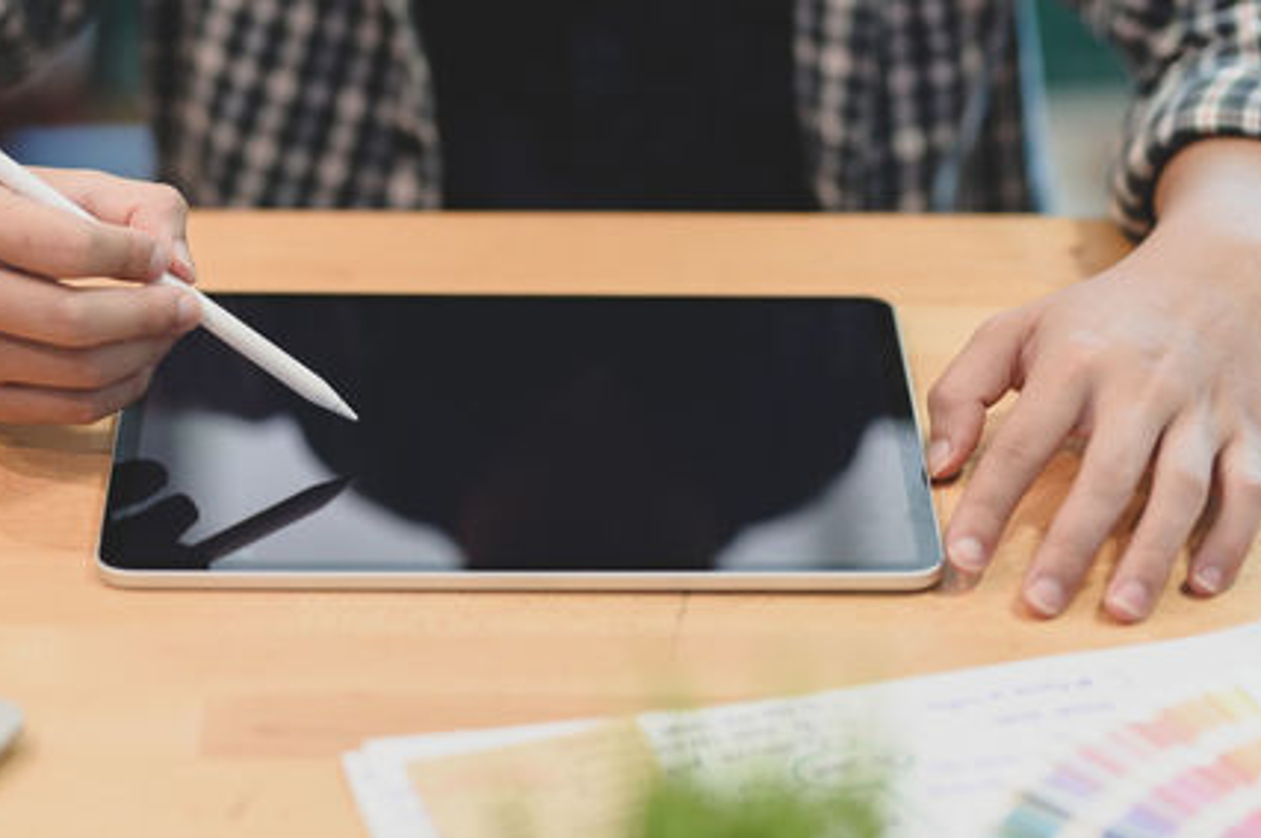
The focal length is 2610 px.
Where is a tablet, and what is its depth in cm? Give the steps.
Position in the image: (530, 449)
Edge pixels: (116, 461), (919, 438)
Span in pixels = √((919 − 116)² + (461 − 438)²) = 803 px
Physical span ≈ 27.8 cm
Depth = focal length × physical span ÷ span in pixels = 2610 × 27.8 ÷ 803 = 90.4 cm
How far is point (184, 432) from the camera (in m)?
0.918
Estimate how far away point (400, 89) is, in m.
1.263
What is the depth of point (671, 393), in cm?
93.2
